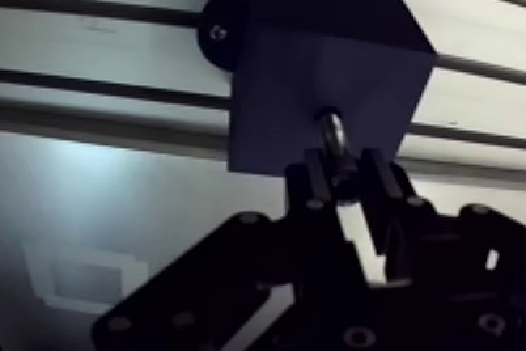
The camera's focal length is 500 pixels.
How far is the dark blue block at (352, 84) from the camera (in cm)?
20.7
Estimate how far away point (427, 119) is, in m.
0.30
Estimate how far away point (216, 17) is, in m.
0.24
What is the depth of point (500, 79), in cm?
28.3
